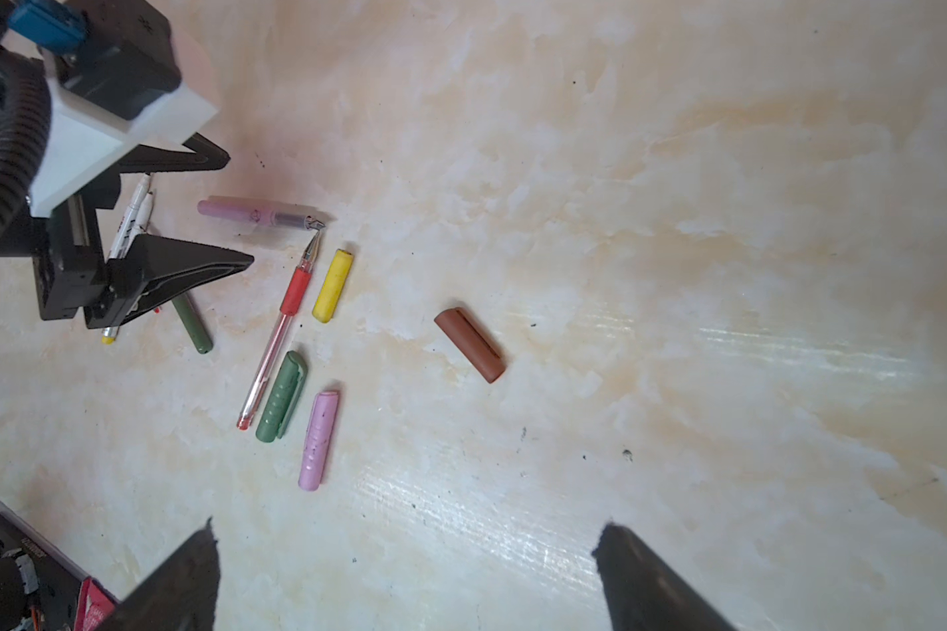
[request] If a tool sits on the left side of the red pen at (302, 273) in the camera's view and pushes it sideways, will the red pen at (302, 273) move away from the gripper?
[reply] no
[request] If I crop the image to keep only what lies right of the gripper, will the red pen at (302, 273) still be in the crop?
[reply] no
